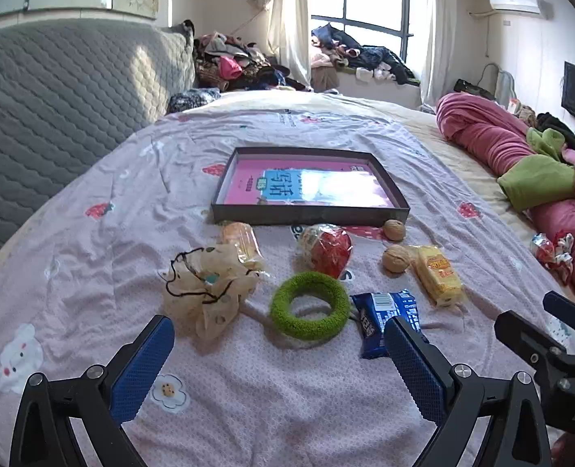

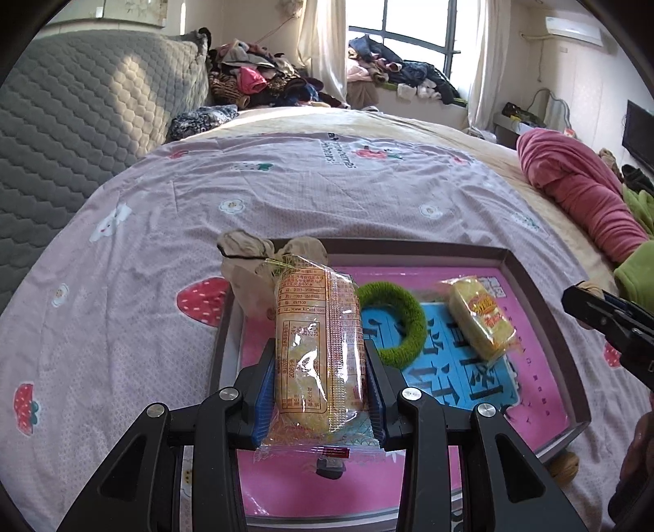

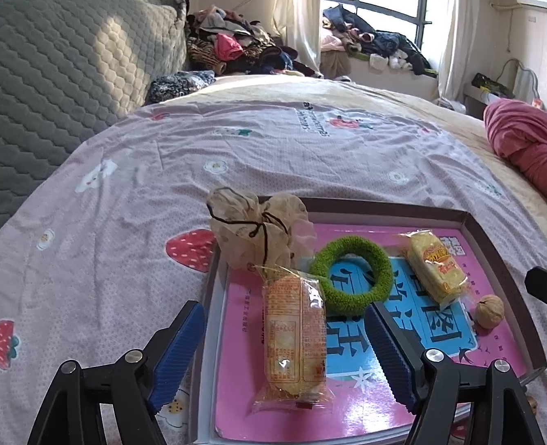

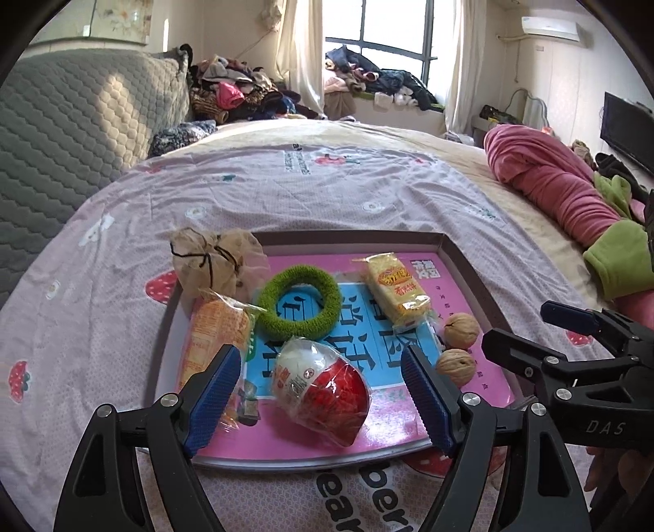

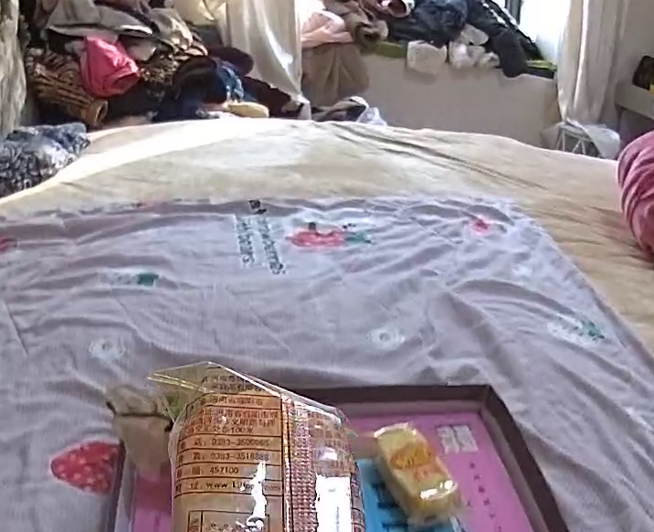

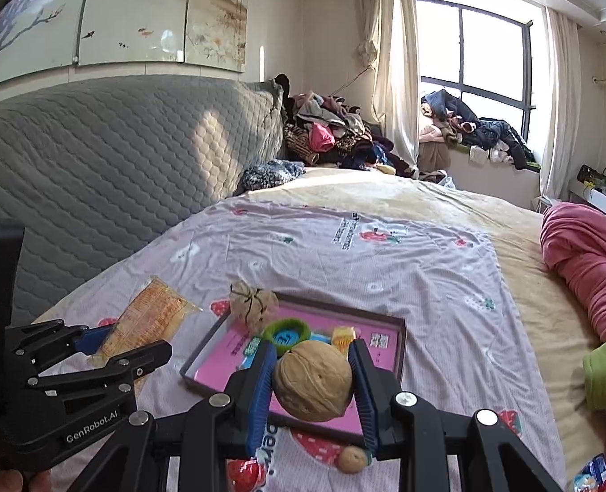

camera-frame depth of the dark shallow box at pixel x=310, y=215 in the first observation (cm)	35.8
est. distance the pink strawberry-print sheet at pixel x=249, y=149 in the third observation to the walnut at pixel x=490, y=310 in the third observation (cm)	38.8
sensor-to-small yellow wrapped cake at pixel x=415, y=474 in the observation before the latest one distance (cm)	37.1
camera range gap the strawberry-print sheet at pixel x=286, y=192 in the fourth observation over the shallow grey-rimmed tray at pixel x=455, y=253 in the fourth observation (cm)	11.6
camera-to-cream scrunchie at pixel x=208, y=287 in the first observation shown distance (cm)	19.6
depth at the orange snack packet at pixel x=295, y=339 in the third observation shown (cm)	14.3
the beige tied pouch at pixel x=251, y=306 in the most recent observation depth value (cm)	44.1
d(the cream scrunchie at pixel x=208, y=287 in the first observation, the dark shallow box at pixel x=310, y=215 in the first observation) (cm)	20.2
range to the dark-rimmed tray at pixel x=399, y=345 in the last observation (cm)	40.7
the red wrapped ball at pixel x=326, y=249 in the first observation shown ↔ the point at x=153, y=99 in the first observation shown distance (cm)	115.3
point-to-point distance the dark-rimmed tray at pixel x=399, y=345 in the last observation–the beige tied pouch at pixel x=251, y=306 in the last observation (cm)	25.4
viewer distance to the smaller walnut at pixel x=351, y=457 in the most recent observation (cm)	23.7
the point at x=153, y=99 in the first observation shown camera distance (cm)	93.9
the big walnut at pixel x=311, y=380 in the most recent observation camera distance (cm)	9.3
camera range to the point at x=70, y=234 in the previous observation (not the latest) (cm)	75.7
